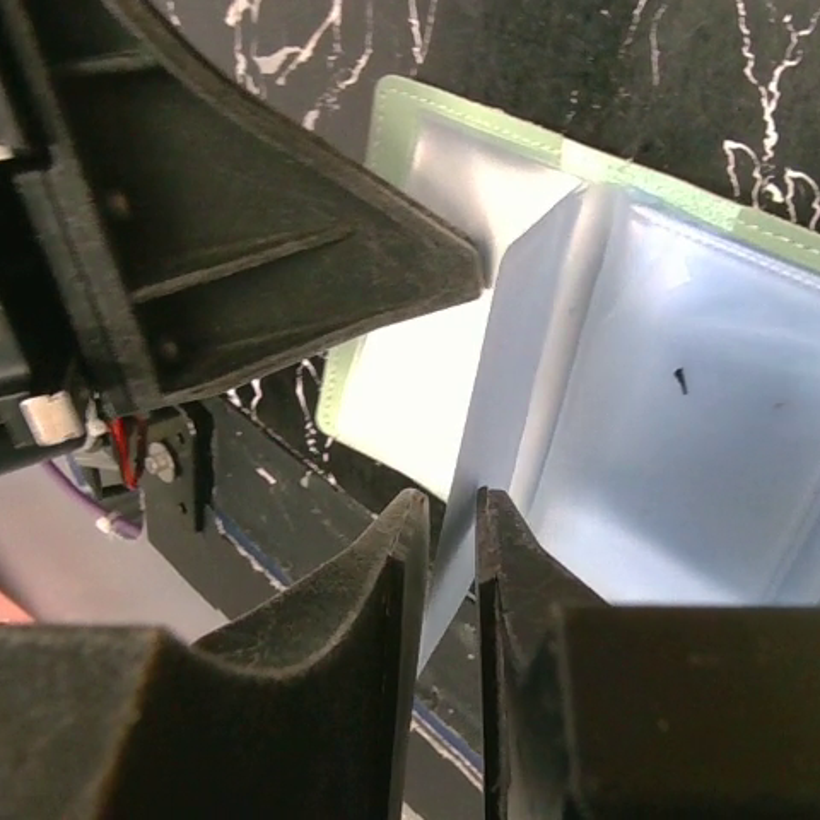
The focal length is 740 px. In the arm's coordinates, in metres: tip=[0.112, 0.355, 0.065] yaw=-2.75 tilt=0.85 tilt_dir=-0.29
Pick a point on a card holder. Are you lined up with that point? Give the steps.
Card holder: at (769, 410)
Going straight down, the gripper lands at: (564, 444)
Offset right in the image ≈ 0.047 m
Offset up in the image ≈ 0.020 m
Image right, in the arm's axes = (cos(yaw), sin(yaw)) = (cos(-2.75), sin(-2.75)) = (-0.924, -0.382)
Image up, in the arm's axes = (-sin(yaw), cos(yaw)) = (0.382, -0.924)
Move = offset right × image right + offset up × image up = 0.047 × (-0.924, -0.382) + 0.020 × (0.382, -0.924) = (-0.036, -0.036) m
Goal = tip + move = (0.112, 0.355) + (-0.036, -0.036) = (0.076, 0.319) m
Distance to move = √((-0.036)² + (-0.036)²) = 0.051 m
Lined up (within 0.02 m)? 0.051 ≥ 0.02, so no
